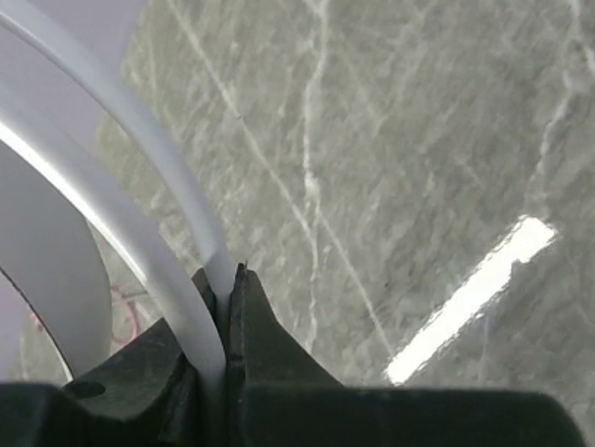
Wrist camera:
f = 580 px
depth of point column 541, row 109 36.6 cm
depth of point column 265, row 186 51.0 cm
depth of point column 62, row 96 65.2 cm
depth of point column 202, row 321 9.6 cm
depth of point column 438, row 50 39.8 cm
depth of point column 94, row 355 13.1 cm
